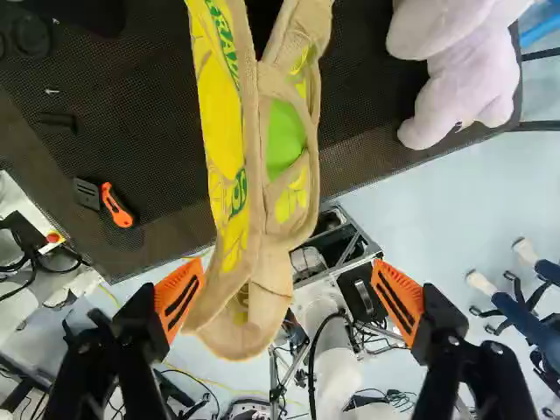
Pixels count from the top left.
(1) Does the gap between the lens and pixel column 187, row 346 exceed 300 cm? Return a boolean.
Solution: False
